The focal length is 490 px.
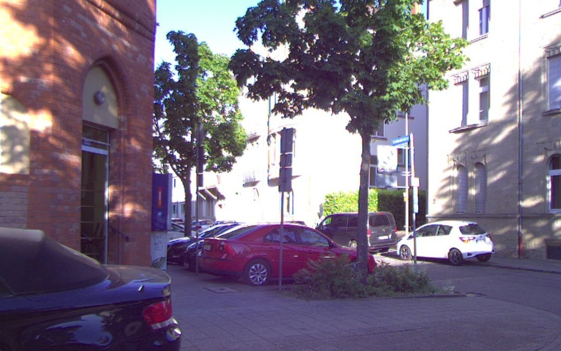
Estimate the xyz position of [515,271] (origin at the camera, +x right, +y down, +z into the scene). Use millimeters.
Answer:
(6949, 2716, 14089)

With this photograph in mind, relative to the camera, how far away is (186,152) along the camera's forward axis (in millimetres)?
21669

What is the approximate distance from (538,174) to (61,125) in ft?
55.9

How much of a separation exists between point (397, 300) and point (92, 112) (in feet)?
19.7

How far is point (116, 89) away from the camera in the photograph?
8461mm

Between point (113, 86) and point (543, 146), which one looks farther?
point (543, 146)

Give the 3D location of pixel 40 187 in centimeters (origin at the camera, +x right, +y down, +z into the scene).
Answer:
(-318, 17, 660)

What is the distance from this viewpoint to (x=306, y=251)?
38.1 ft

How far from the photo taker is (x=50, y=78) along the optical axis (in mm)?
6789

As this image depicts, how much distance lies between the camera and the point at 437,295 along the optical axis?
9.55 m

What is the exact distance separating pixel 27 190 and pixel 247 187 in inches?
1360

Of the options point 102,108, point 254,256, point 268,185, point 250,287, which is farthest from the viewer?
point 268,185

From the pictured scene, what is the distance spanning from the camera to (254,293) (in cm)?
898

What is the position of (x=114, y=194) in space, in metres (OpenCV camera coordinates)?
(-2.81, 0.32, 8.37)

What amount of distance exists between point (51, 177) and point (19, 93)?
1109 millimetres

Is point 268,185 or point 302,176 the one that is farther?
point 268,185

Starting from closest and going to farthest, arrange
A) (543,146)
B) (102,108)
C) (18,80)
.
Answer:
(18,80) → (102,108) → (543,146)

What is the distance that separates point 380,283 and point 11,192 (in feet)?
23.2

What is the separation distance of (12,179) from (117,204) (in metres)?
2.01

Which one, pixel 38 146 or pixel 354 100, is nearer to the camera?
pixel 38 146

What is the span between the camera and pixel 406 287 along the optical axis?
420 inches

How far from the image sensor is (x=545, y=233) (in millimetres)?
17707

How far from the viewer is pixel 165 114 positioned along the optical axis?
21.3 meters
